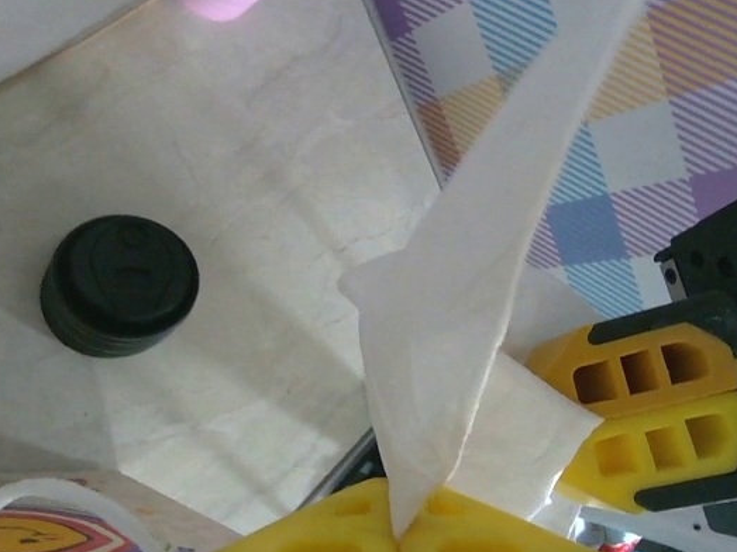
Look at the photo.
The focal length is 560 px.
Give the depth of pixel column 701, row 476 relative to the camera.
a. 13.4 cm b. 4.4 cm c. 7.7 cm
a
Which object has the greater depth, pixel column 699, row 365 or pixel column 181, row 256?
a. pixel column 699, row 365 b. pixel column 181, row 256
b
Work out how far pixel column 288, row 494 is from the camera's viewpoint.
a. 71.8 cm b. 49.9 cm c. 148.7 cm d. 103.4 cm
b
What's the range from the camera to pixel column 512, row 218?
a. 17.8 cm b. 8.5 cm c. 12.3 cm
b
